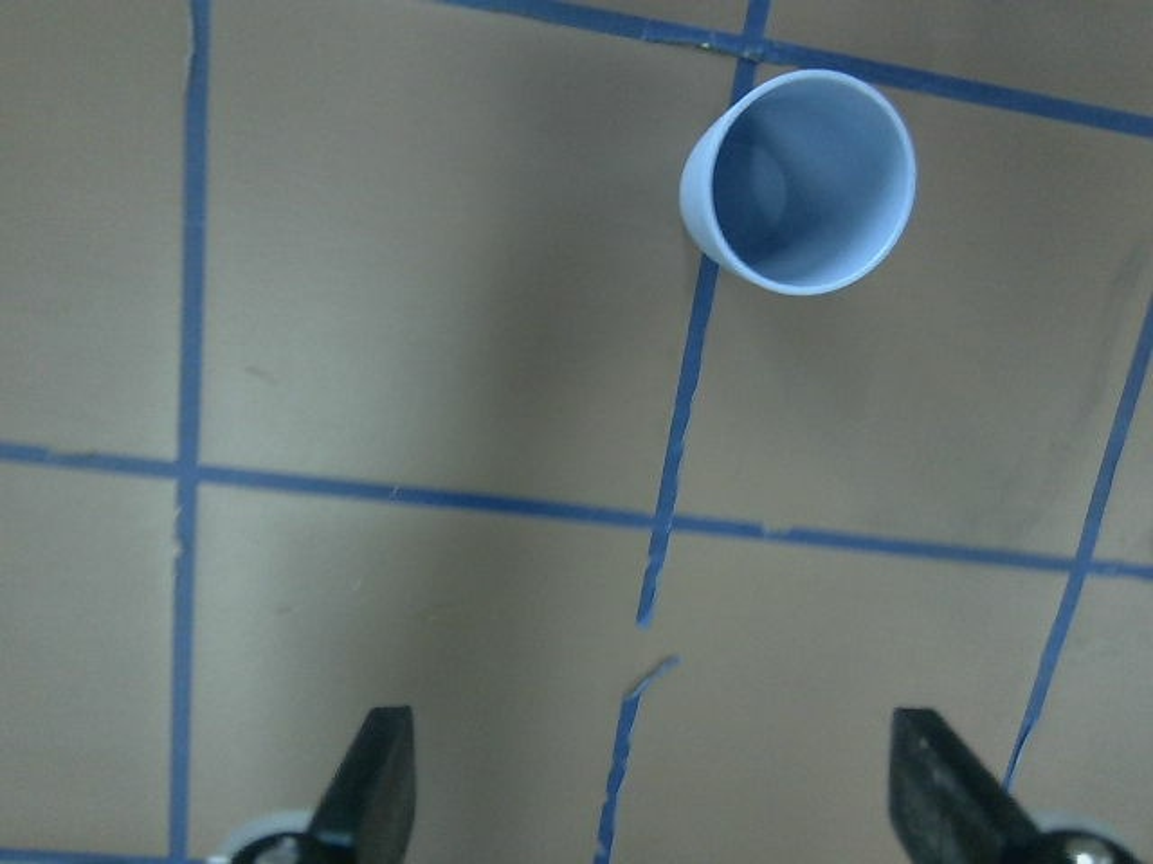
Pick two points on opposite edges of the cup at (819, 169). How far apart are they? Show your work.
Real size ≈ 8.5 cm
Edges: (723, 266), (887, 101)
Size in pixels = √((887 − 723)² + (266 − 101)²) = 233 px
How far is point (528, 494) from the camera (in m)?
0.434
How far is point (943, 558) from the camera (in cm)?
46.6
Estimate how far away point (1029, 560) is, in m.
0.471
